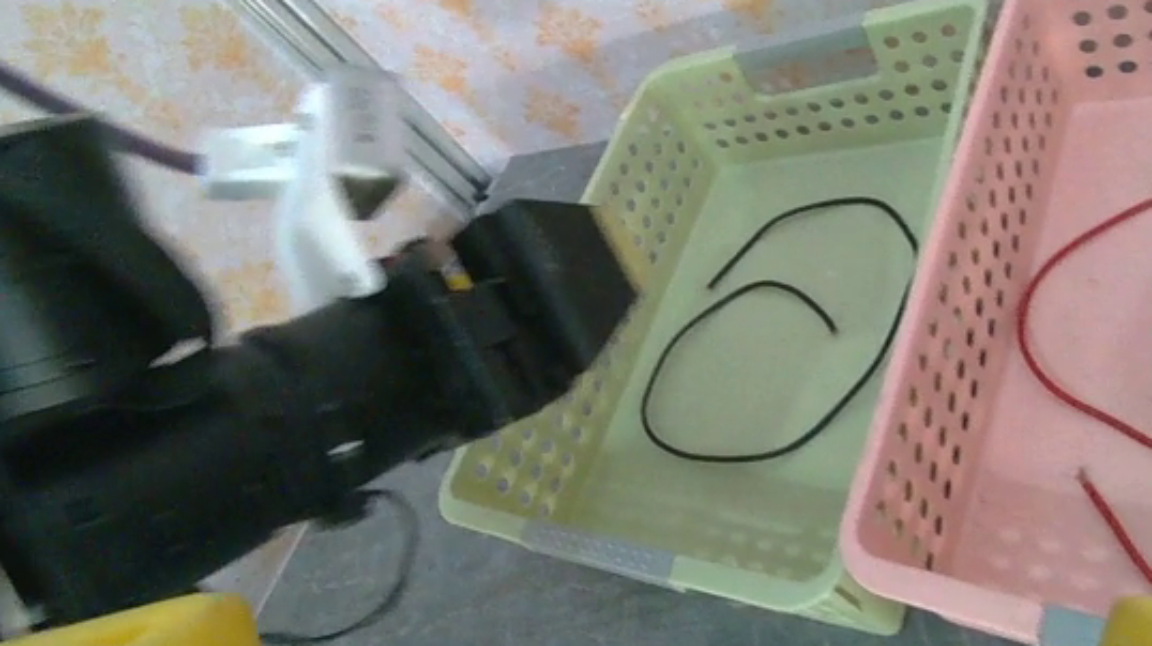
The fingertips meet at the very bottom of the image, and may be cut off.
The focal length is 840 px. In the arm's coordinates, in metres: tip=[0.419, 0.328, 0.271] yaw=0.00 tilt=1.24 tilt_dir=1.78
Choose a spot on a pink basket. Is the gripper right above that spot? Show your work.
Pink basket: pixel (1011, 93)
Spot straight below the gripper: below the image
Offset right in the image: about 0.064 m
Offset up in the image: about 0.280 m
Image right, in the arm's axes = (cos(yaw), sin(yaw)) = (cos(0.00), sin(0.00)) = (1.000, 0.000)
Image up, in the arm's axes = (-sin(yaw), cos(yaw)) = (0.000, 1.000)
Move = offset right * image right + offset up * image up = 0.064 * (1.000, 0.000) + 0.280 * (0.000, 1.000) = (0.064, 0.280) m
Goal = tip + move = (0.419, 0.328) + (0.064, 0.280) = (0.483, 0.608) m
Distance to move = sqrt(0.064^2 + 0.280^2) = 0.287 m
Lined up (within 0.02 m)? 0.287 >= 0.02, so no
